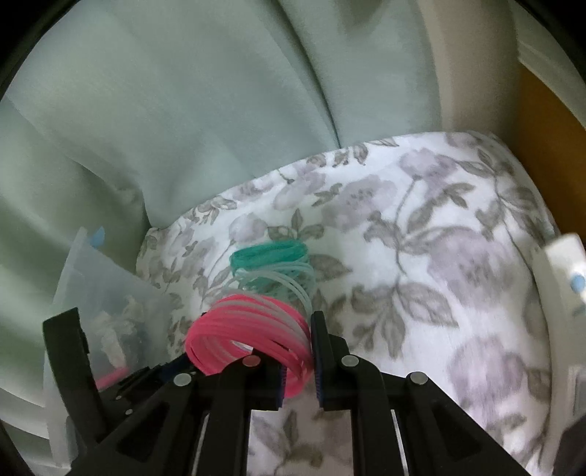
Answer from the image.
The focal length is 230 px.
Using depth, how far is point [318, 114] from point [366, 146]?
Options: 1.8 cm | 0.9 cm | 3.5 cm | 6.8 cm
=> 6.8 cm
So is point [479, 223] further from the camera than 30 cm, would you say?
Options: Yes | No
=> No
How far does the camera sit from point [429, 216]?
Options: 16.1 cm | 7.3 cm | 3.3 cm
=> 16.1 cm
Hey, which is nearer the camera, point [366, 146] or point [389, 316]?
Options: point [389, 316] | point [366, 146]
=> point [389, 316]
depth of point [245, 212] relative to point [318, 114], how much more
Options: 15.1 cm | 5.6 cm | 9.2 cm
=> 9.2 cm
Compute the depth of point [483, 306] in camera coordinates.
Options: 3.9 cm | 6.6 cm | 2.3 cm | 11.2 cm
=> 11.2 cm
